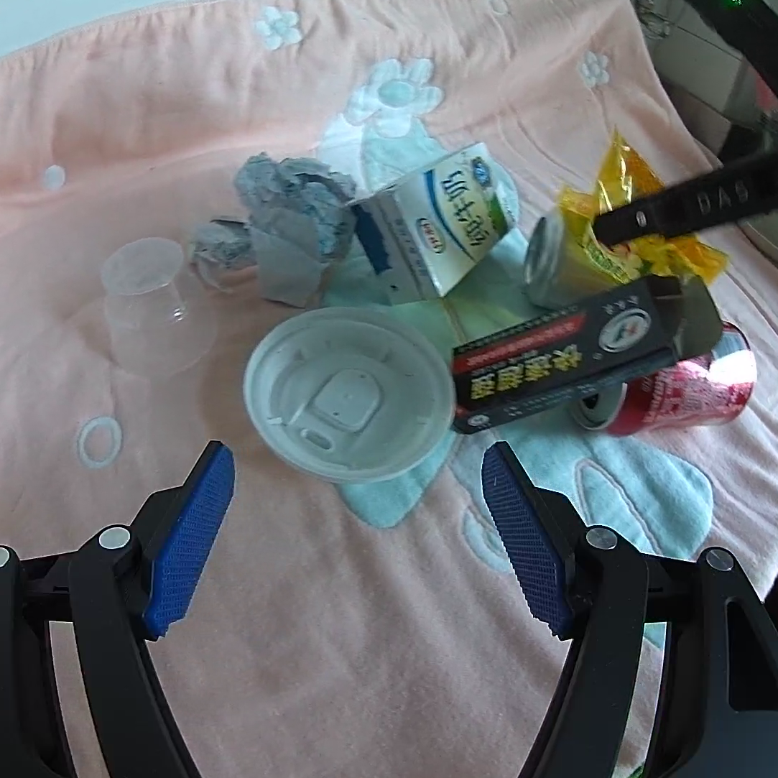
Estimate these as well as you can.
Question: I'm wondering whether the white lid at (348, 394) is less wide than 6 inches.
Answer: Yes

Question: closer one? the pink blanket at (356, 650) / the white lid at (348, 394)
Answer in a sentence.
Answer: Between the pink blanket at (356, 650) and the white lid at (348, 394), the one more in the foreground is the pink blanket.

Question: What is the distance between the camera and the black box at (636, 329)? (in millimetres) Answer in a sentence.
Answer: Along the camera's viewing axis, the black box at (636, 329) is 155 millimetres out.

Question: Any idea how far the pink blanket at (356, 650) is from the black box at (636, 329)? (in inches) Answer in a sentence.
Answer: The Euclidean distance from the pink blanket at (356, 650) to the black box at (636, 329) measures 6.6 inches.

